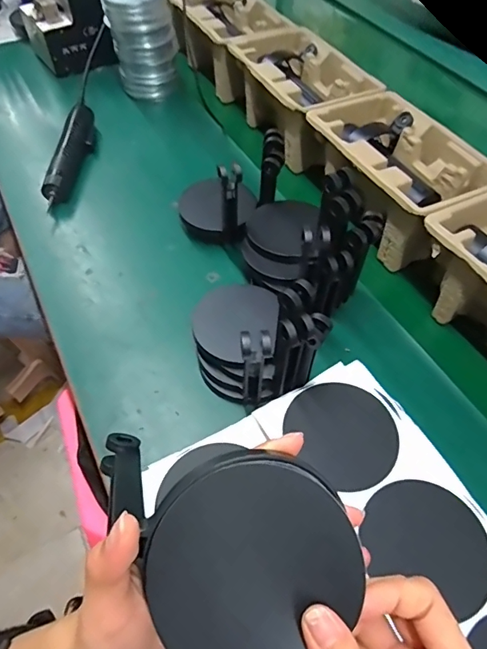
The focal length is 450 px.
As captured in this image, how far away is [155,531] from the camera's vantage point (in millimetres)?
201

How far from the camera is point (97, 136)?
2.276 feet

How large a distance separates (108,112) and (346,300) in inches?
20.59

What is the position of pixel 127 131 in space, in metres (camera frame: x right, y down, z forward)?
(-0.186, -0.309, 0.723)

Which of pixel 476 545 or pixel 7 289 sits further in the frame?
pixel 7 289

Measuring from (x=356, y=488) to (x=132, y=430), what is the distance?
21.4 cm

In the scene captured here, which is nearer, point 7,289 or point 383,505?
point 383,505

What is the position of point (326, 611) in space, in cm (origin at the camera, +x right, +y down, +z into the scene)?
(3.6, 12.3, 19.4)

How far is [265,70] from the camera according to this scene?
2.163ft

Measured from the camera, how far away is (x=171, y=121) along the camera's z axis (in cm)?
76.3

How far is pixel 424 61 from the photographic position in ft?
3.370

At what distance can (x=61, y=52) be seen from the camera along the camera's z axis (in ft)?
2.587

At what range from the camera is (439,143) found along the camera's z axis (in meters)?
0.572

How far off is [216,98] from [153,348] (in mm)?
511

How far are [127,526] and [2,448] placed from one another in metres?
1.119

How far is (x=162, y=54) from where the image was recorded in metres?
0.722

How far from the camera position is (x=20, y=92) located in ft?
2.587

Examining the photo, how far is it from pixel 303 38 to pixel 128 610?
31.24 inches

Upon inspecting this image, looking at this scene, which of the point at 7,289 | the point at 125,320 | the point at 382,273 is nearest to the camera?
the point at 125,320

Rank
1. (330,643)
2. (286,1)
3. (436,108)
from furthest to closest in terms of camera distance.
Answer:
1. (286,1)
2. (436,108)
3. (330,643)

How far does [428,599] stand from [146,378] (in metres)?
0.331

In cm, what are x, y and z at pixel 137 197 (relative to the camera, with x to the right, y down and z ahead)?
(-14.7, -17.6, 62.8)
